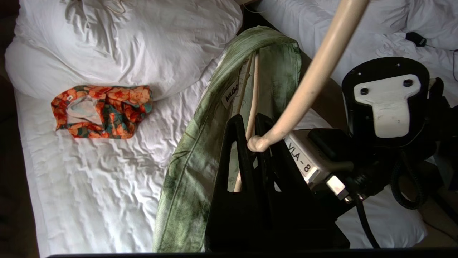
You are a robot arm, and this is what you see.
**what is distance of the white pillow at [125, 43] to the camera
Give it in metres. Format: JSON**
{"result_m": 0.967}

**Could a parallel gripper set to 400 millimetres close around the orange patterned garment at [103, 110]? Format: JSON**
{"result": true}

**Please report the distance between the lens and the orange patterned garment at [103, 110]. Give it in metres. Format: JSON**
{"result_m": 0.966}

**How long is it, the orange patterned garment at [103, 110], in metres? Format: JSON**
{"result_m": 0.444}

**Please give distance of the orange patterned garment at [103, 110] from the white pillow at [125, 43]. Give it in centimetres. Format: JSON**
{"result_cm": 29.7}

